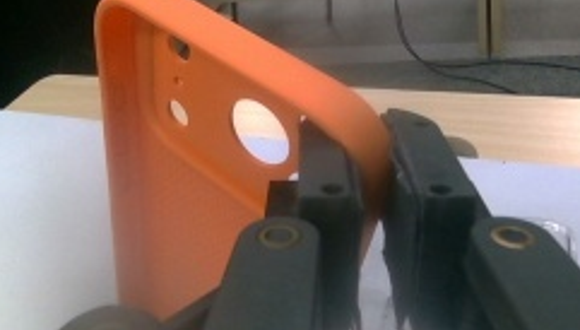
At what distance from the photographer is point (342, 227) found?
0.078m

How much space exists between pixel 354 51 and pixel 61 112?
1.327 metres

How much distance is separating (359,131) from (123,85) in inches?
3.91

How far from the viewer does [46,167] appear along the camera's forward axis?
50.2 cm

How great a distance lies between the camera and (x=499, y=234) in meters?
0.070

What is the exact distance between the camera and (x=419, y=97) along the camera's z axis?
1.559 ft

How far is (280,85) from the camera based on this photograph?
0.323 ft

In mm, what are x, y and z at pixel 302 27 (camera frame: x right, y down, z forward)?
(49, -538, 2008)

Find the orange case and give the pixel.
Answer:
(193, 181)

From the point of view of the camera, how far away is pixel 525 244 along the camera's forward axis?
0.068 m

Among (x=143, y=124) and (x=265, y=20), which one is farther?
(x=265, y=20)

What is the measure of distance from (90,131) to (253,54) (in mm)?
462

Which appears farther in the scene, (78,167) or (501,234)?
(78,167)

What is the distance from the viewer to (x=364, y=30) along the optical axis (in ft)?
6.184

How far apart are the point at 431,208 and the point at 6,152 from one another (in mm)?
556

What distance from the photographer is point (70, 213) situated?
17.54 inches

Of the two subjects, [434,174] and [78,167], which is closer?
[434,174]

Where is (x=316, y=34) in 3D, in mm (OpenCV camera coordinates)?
(102, -493, 1942)
